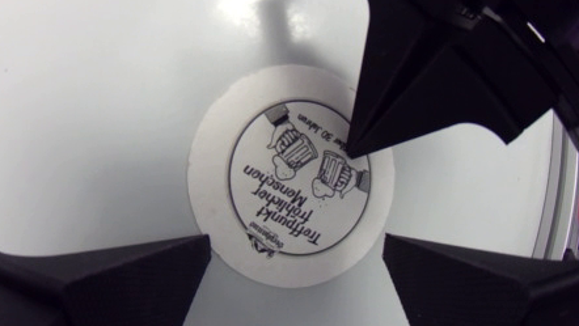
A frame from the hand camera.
**Question:** How far does the camera sit from the coaster located at [218, 168]?
**Answer:** Close to 119 mm.

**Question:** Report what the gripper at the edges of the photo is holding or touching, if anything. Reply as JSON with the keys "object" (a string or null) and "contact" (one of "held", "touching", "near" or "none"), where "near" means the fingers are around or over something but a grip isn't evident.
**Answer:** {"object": "round printed disc", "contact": "near"}

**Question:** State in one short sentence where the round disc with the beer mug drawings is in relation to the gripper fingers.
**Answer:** The round disc is between the gripper fingers.

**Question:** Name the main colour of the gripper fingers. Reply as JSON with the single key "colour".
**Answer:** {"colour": "black"}

